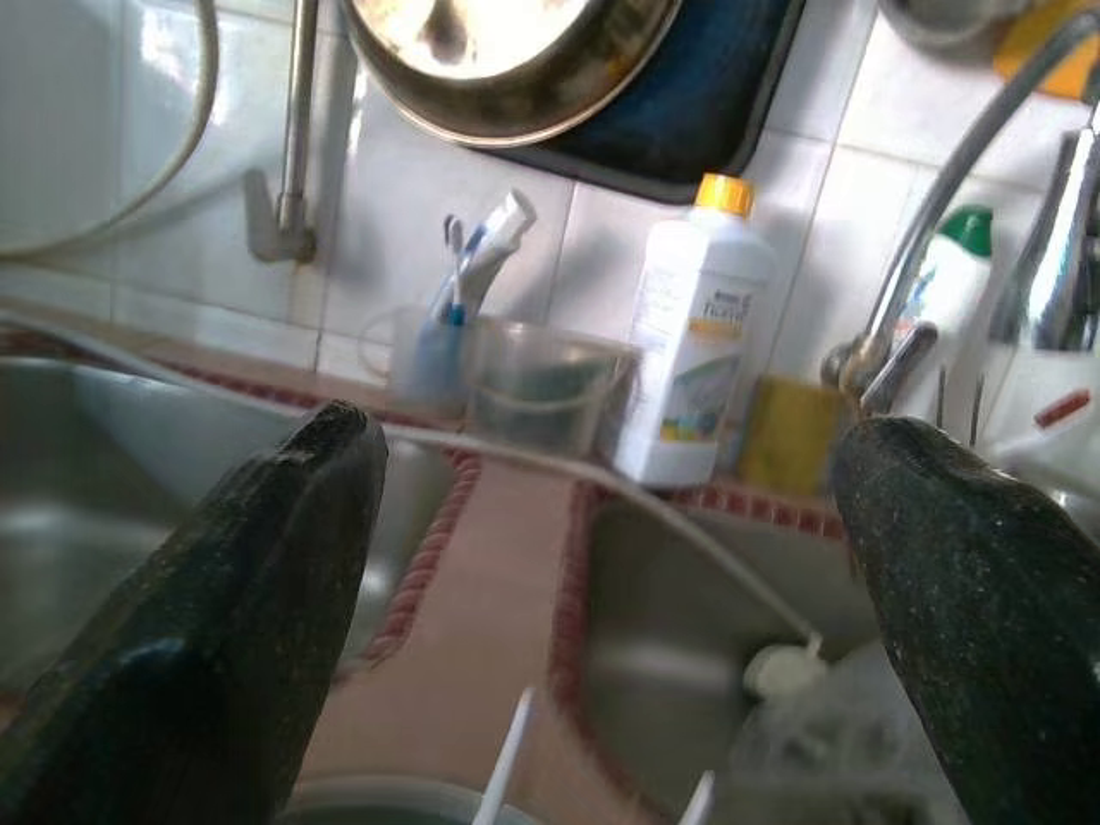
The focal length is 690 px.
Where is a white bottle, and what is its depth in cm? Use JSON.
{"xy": [708, 270], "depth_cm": 47.4}
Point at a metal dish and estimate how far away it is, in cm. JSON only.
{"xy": [490, 73], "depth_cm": 47.1}
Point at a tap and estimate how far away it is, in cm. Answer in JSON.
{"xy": [1049, 308], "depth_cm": 37.1}
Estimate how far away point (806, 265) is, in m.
0.567
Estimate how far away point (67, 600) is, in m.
0.507
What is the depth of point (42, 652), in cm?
45.9
